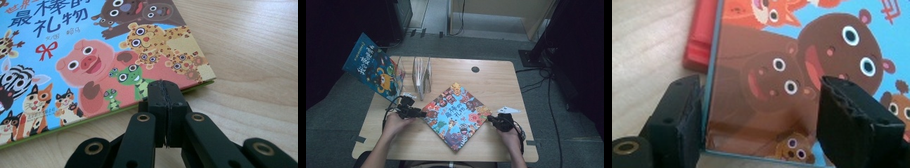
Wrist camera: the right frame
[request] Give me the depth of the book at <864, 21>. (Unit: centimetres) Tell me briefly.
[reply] Roughly 14.0cm from the viewpoint.
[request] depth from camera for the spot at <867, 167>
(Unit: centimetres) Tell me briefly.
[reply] 7.4cm from the camera.
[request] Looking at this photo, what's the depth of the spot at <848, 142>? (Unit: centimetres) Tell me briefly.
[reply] Around 8.1cm.
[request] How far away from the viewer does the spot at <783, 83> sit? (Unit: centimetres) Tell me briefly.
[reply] Depth: 10.7cm.
